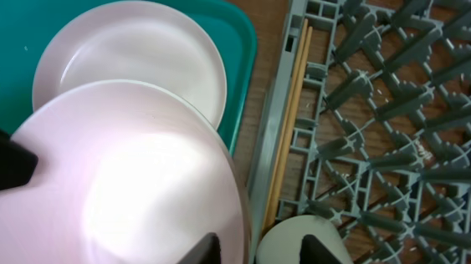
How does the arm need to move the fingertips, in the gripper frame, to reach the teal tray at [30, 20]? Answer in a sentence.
I'd say 24.7 cm to the left, 7.7 cm up and 24.6 cm forward.
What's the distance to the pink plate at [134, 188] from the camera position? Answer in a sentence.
Its depth is about 14.7 cm.
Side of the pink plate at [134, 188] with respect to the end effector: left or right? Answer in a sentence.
That's left.
